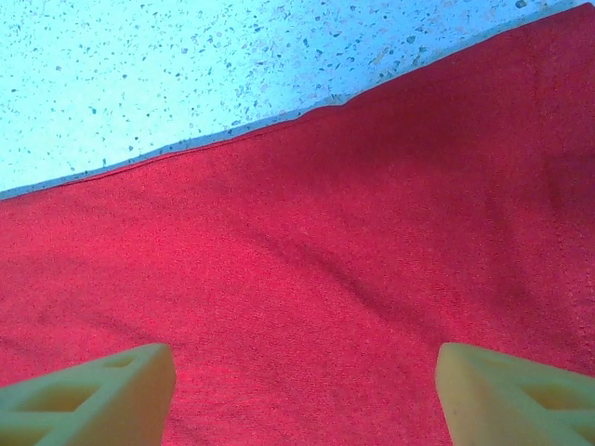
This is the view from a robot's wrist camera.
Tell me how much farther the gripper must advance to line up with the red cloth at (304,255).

Moving straight along its axis, the tool tip reaches the level of the red cloth at (304,255) after 7.6 centimeters.

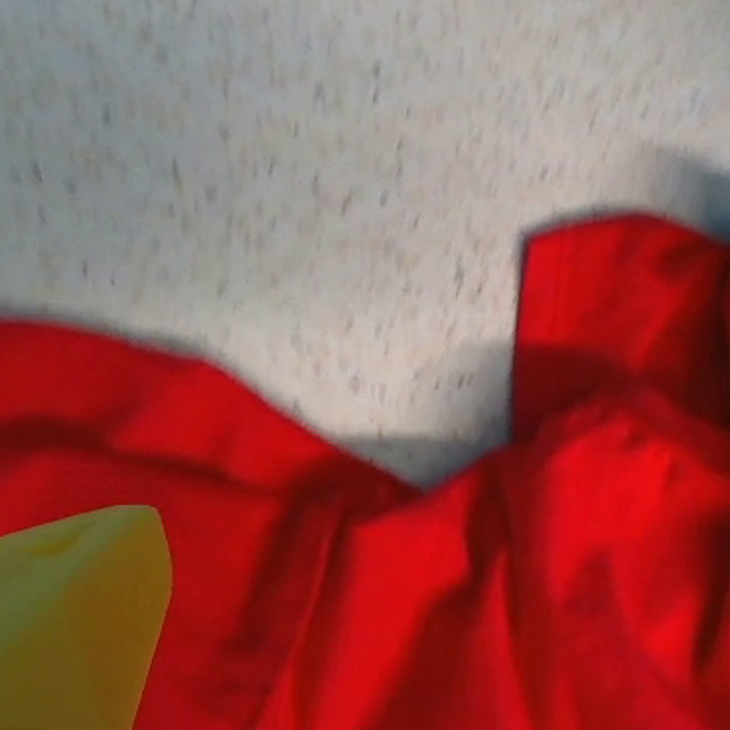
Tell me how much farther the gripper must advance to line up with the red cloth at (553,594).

Moving straight along its axis, the tool tip reaches the level of the red cloth at (553,594) after 8.5 centimeters.

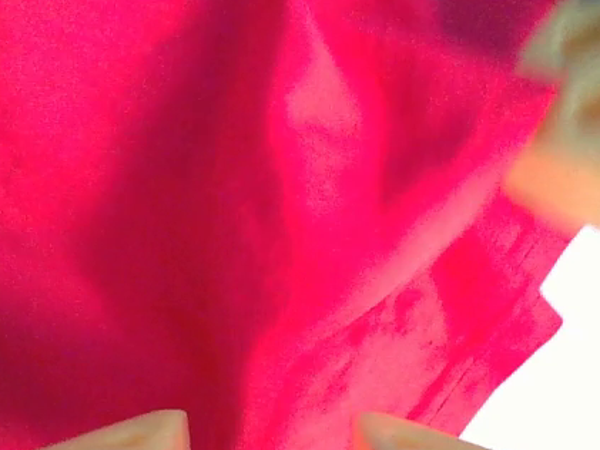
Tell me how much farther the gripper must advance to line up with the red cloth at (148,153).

Moving straight along its axis, the tool tip reaches the level of the red cloth at (148,153) after 10.5 centimeters.

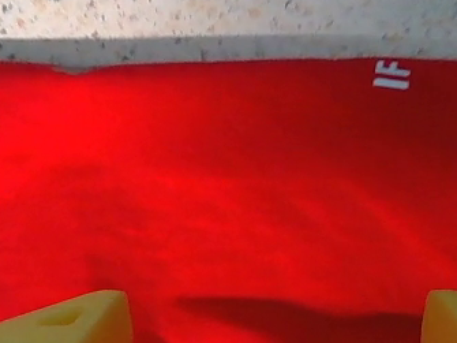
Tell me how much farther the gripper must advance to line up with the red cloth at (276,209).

Moving straight along its axis, the tool tip reaches the level of the red cloth at (276,209) after 6.1 centimeters.

